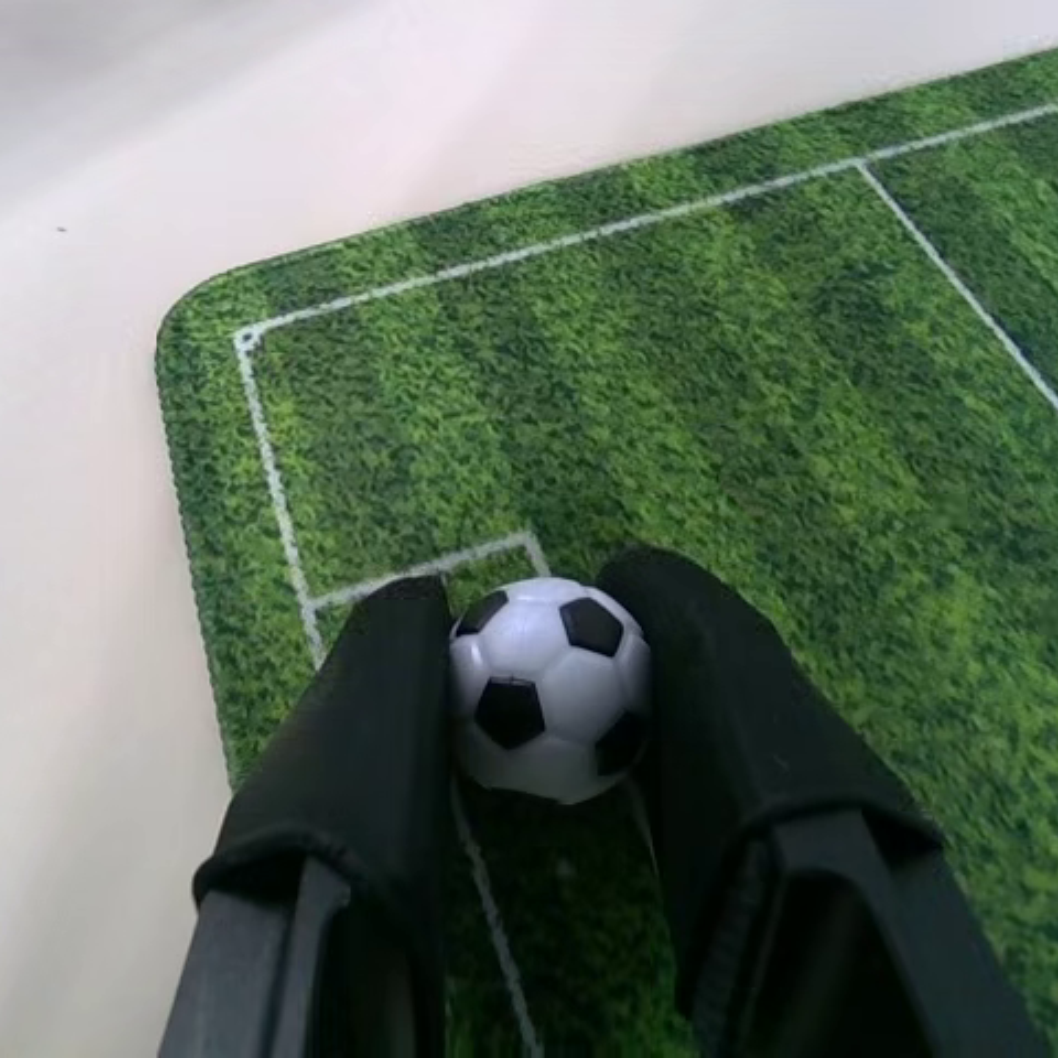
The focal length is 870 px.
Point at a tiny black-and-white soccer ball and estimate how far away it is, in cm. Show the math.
Position in the image: (545, 686)
Edges: (551, 578), (551, 799)
Size in pixels = 799 - 578 = 221 px
True size ~ 2.1 cm
Distance from the camera = focal length * true size / size in pixels = 870 * 2.1 / 221 = 8.3 cm
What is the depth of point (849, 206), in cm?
13.8
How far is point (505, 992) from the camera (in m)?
0.086
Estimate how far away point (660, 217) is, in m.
0.136
